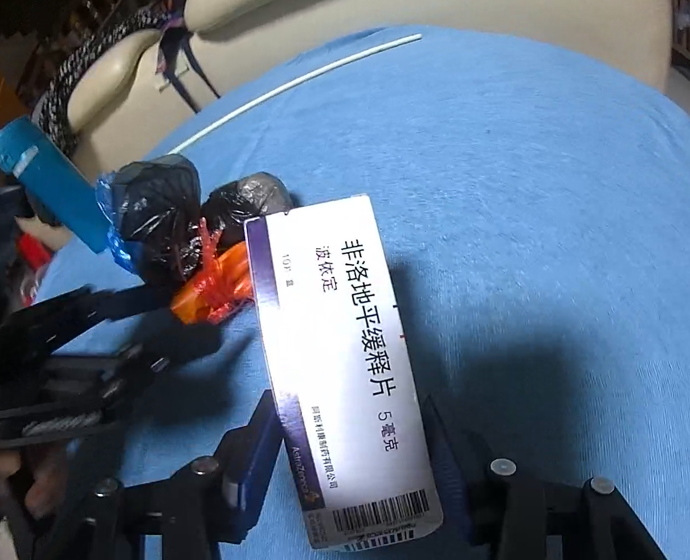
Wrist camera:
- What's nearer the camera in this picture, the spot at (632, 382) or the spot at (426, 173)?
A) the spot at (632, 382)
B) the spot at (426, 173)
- A) the spot at (632, 382)
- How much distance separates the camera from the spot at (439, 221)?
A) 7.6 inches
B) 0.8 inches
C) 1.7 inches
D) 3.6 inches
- A) 7.6 inches
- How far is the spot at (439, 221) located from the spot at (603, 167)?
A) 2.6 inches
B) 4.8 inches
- B) 4.8 inches
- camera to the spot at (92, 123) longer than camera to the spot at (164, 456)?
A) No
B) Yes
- B) Yes
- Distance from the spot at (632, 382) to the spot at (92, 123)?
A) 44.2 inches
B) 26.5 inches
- A) 44.2 inches
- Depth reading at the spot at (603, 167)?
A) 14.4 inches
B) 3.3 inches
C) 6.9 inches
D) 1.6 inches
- C) 6.9 inches
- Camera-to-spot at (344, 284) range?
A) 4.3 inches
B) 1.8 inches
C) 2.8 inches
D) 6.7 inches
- A) 4.3 inches
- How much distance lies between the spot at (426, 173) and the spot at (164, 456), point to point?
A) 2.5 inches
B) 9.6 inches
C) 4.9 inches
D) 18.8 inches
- B) 9.6 inches
